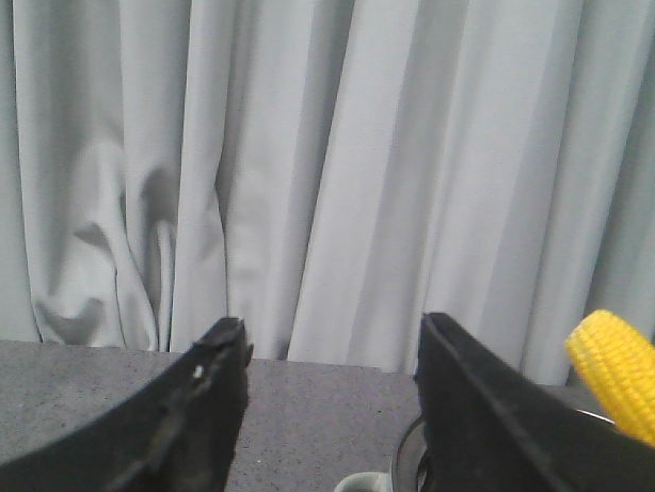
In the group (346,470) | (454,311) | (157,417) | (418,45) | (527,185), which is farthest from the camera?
(454,311)

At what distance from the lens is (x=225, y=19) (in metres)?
0.592

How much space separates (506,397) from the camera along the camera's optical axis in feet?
0.255

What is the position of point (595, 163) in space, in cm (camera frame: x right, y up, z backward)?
(34.6, 10.6, -67.6)

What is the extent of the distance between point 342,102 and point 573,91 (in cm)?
29.7

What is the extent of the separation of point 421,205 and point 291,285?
0.202m

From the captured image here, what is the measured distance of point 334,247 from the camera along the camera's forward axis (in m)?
0.674

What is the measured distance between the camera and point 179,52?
0.604 meters

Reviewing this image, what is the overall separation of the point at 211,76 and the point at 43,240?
28.4 centimetres

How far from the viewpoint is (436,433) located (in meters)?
0.103

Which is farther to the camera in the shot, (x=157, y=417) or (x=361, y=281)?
(x=361, y=281)

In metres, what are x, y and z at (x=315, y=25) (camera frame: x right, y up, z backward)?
(-0.014, 0.252, -0.593)

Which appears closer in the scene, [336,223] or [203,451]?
[203,451]

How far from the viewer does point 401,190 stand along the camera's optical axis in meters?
0.666

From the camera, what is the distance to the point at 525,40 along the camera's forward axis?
0.606 m

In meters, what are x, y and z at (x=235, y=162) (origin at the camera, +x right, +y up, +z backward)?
(-0.118, 0.106, -0.670)

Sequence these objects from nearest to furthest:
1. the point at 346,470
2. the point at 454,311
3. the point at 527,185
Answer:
the point at 346,470 < the point at 527,185 < the point at 454,311

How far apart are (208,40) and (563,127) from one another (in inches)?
17.86

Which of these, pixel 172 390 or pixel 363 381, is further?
pixel 363 381

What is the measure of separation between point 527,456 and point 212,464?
50mm

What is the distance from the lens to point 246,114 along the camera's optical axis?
2.148 feet

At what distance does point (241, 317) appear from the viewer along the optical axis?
71.6 cm

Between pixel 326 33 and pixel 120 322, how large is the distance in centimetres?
44.6
